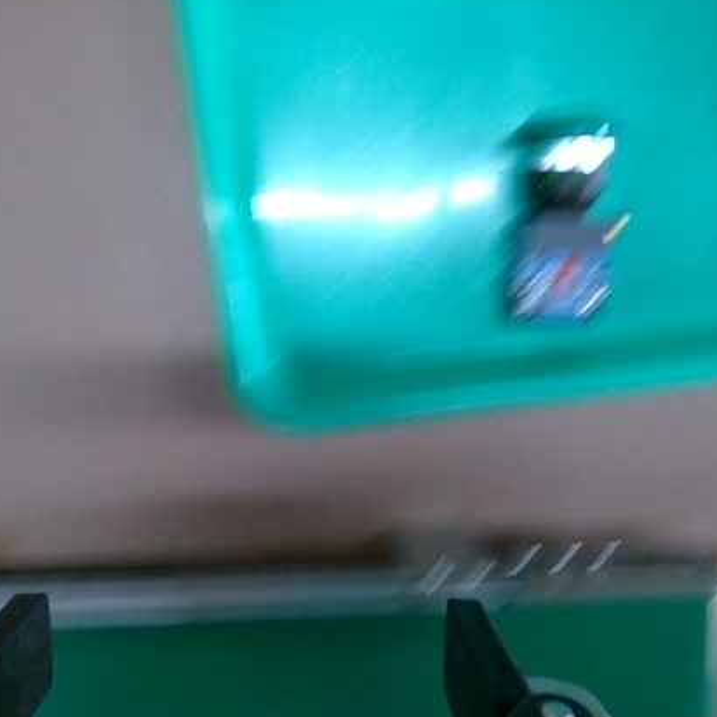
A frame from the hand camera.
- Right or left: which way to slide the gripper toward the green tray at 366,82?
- Right
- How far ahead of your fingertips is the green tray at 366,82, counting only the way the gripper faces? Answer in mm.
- 135 mm
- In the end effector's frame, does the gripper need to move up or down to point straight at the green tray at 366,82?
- Up
